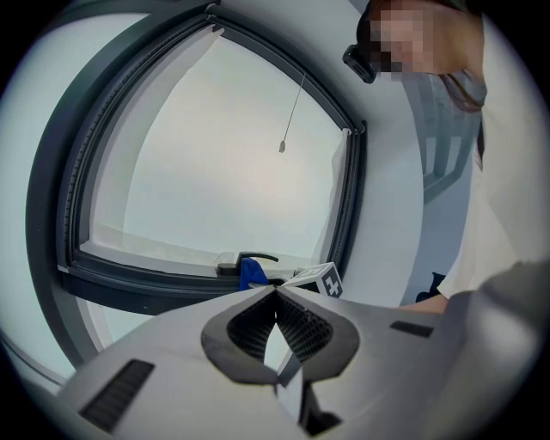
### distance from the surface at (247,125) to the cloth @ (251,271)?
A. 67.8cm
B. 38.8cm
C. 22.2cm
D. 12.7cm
B. 38.8cm

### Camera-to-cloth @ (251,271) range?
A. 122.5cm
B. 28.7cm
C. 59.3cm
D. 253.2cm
B. 28.7cm

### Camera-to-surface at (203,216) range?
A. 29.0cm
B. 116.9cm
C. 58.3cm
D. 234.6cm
A. 29.0cm

